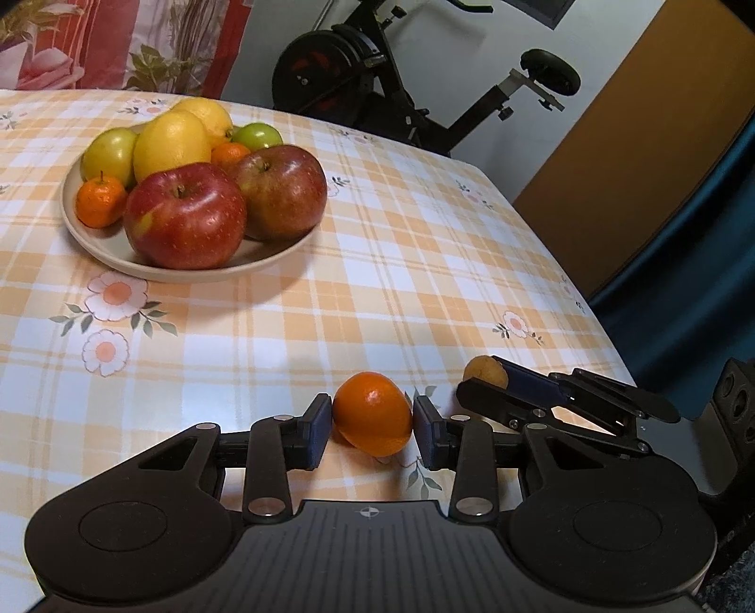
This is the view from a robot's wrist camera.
how wide the mandarin at <371, 409> is? 1.5 inches.
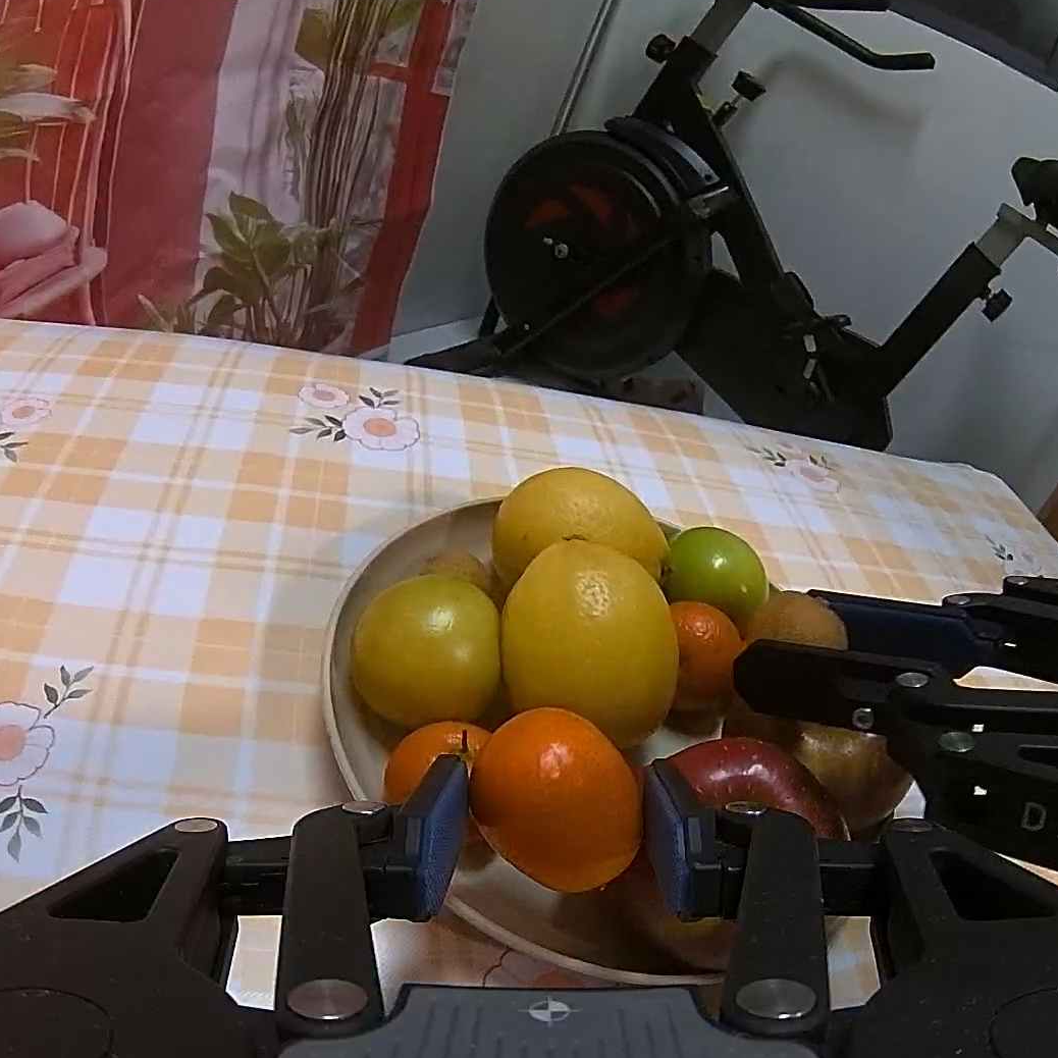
how wide the orange at <552, 789> is? 1.5 inches.
